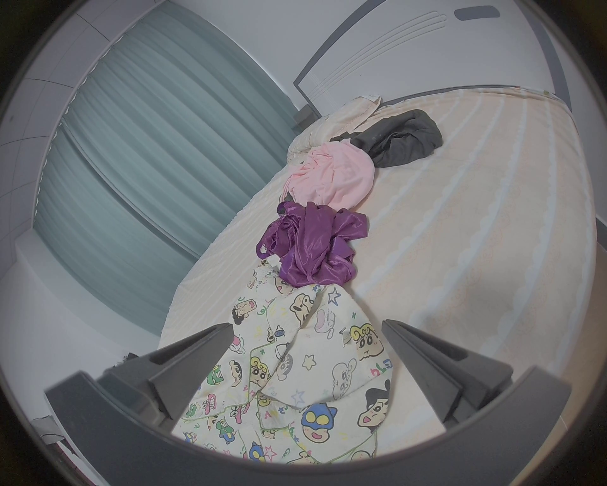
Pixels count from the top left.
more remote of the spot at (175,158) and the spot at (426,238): the spot at (175,158)
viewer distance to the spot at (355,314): 0.174 m
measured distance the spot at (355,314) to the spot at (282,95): 1.822 m
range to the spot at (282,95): 1.213 m
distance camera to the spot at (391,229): 0.235 m
